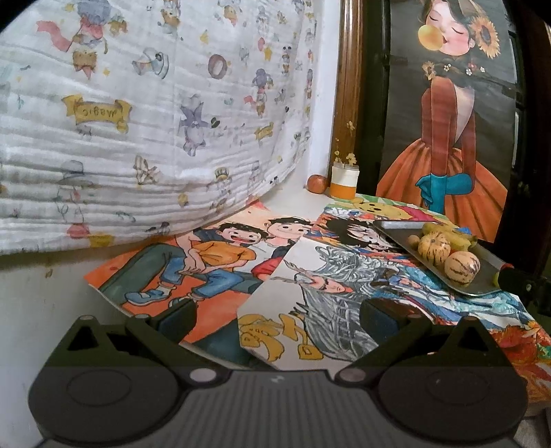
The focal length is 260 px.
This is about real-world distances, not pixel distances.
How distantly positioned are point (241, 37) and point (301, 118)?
1.013ft

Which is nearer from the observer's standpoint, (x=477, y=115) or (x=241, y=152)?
(x=241, y=152)

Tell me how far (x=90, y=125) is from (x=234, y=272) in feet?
0.67

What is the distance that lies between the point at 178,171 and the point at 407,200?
0.92 m

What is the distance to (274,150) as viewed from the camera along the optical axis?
1.671ft

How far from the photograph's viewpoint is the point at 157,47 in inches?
7.03

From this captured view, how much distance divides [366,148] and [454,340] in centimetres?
100.3

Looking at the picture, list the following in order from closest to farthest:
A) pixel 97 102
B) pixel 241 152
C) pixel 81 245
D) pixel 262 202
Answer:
1. pixel 97 102
2. pixel 81 245
3. pixel 241 152
4. pixel 262 202

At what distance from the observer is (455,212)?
860 millimetres

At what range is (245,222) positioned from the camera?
42.9cm

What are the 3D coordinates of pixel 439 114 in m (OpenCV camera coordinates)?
(0.634, -0.492, 0.769)

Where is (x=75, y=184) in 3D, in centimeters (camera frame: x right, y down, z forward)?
(-17.0, -4.7, 16.1)

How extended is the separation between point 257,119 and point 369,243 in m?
0.28

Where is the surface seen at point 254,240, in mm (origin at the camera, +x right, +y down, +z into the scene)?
(-34, 1, 365)

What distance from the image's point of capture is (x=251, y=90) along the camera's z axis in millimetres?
345

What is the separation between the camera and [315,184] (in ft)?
2.51

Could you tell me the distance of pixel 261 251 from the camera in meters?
0.33

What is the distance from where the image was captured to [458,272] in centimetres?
26.1

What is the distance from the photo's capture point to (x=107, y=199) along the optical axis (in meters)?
0.20

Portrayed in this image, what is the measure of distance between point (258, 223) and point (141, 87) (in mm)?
293

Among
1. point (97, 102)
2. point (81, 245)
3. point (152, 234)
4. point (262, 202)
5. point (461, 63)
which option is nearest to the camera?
point (97, 102)

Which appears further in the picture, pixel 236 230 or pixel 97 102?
pixel 236 230

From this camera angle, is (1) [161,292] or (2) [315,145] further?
(2) [315,145]
